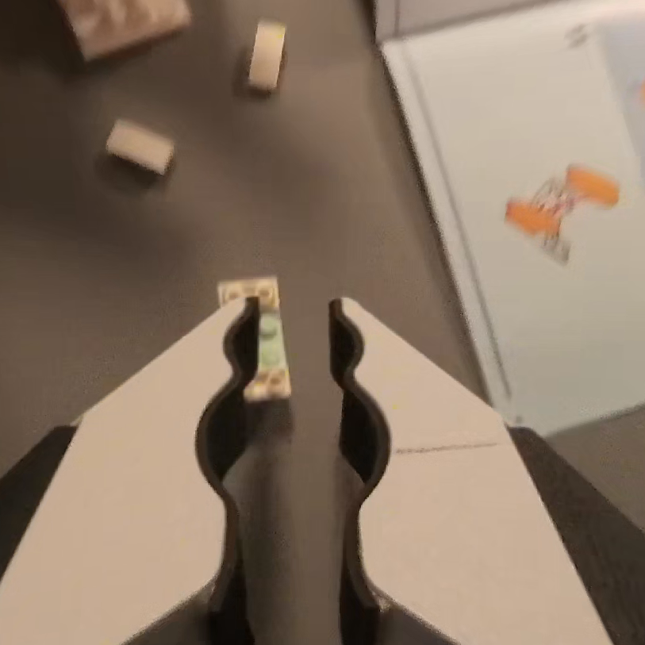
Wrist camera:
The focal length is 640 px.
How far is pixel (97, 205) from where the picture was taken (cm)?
about 18 cm
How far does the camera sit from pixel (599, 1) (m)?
about 0.21 m
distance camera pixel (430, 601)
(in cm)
about 7 cm
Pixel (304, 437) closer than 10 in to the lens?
yes
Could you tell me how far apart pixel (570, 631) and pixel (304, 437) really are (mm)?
about 117 mm
